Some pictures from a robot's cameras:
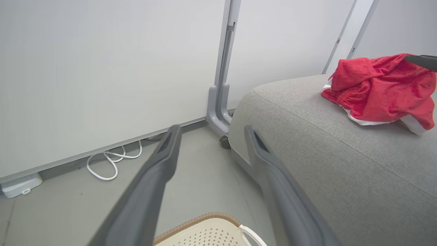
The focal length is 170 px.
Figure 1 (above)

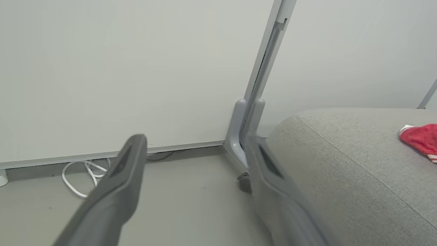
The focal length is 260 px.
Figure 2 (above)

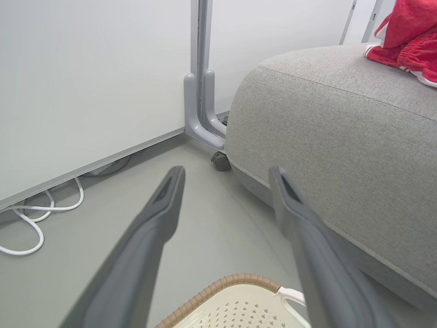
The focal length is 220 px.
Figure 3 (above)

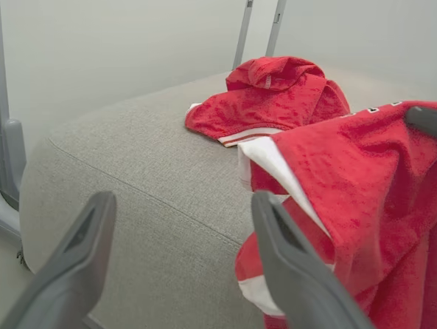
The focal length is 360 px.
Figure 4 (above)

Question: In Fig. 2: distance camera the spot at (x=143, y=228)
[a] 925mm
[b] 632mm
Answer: [b] 632mm

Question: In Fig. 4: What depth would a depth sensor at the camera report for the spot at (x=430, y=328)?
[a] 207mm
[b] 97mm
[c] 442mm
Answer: [a] 207mm

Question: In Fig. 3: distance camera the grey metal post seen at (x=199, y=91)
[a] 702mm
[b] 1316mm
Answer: [a] 702mm

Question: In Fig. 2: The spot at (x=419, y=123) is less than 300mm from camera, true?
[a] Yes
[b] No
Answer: [b] No

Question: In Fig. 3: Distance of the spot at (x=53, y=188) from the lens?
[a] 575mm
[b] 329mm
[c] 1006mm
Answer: [a] 575mm

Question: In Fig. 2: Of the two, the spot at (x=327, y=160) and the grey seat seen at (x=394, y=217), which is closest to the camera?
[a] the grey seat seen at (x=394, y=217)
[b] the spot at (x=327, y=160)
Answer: [a] the grey seat seen at (x=394, y=217)

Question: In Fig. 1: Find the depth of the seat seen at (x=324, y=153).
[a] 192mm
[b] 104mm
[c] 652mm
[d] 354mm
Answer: [d] 354mm

